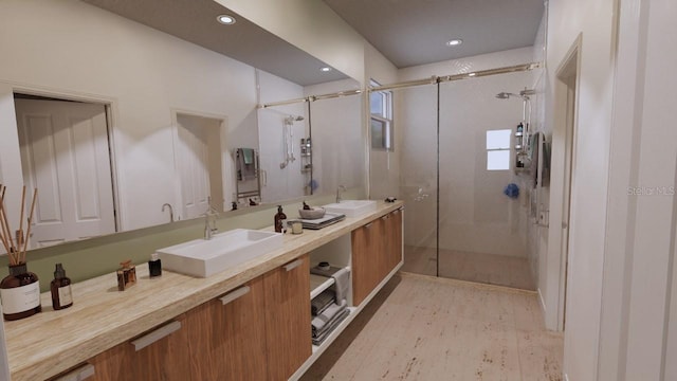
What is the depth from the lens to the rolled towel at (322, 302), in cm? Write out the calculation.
Edges: (311, 310), (336, 292)
Physical size across the view: about 20.7 cm
Apparent size = sqrt((336 - 311)^2 + (310 - 292)^2) = 31 px
Focal length: about 310 px
Depth = focal length * physical size / apparent size = 310 * 20.7 / 31 = 207.0 cm
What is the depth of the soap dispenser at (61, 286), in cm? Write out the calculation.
Edges: (57, 263), (62, 309)
Physical size across the view: about 15.2 cm
Apparent size = sqrt((62 - 57)^2 + (309 - 263)^2) = 46 px
Depth = focal length * physical size / apparent size = 310 * 15.2 / 46 = 102.4 cm
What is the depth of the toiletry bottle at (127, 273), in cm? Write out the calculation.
Edges: (125, 260), (127, 288)
Physical size across the view: about 10.6 cm
Apparent size = sqrt((127 - 125)^2 + (288 - 260)^2) = 28 px
Depth = focal length * physical size / apparent size = 310 * 10.6 / 28 = 117.4 cm
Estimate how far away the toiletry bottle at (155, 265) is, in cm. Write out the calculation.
Edges: (153, 253), (156, 277)
Physical size across the view: about 10.0 cm
Apparent size = sqrt((156 - 153)^2 + (277 - 253)^2) = 24 px
Depth = focal length * physical size / apparent size = 310 * 10.0 / 24 = 129.2 cm
